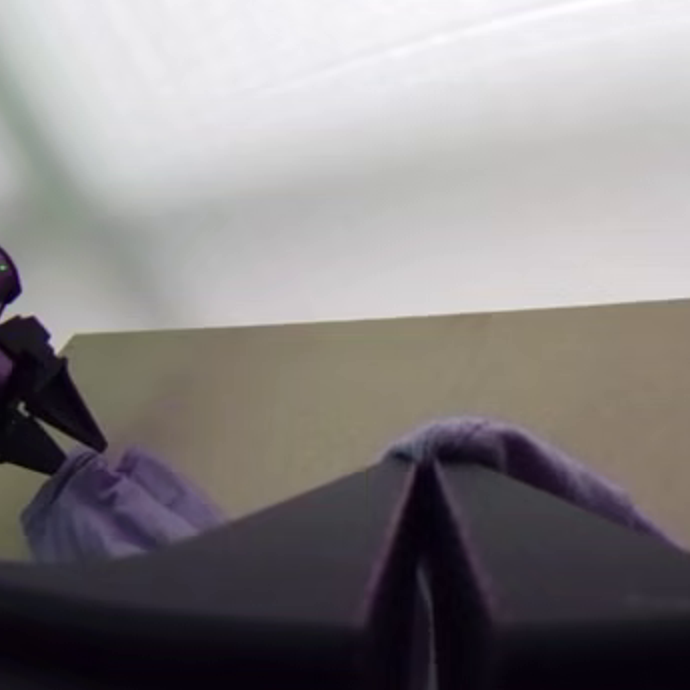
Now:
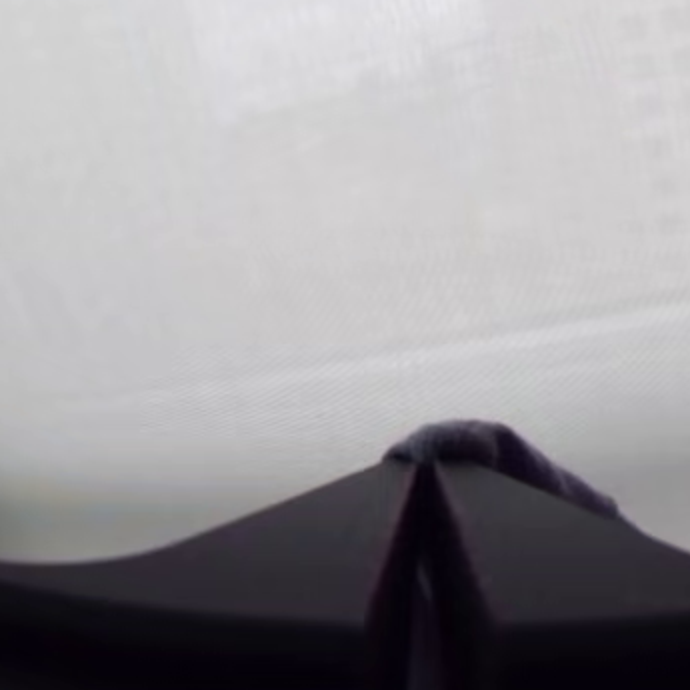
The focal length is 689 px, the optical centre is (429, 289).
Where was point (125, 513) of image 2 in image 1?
[264, 200]
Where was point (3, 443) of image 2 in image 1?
[135, 154]
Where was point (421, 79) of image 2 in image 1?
out of view
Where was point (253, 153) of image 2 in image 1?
out of view
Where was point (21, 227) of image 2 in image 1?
out of view
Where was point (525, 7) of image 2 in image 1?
out of view
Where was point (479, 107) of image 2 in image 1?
out of view
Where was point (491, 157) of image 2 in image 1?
out of view
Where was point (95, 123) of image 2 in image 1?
out of view
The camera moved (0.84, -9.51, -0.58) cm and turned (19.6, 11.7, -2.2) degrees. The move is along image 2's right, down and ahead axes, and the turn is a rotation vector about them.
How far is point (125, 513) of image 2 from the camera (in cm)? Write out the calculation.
Match in image 1: (264, 200)
Lens distortion: too large to triangulate
Depth ≈ 58.5 cm
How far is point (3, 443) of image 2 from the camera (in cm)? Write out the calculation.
Match in image 1: (135, 154)
Lens distortion: too large to triangulate
Depth ≈ 59.0 cm
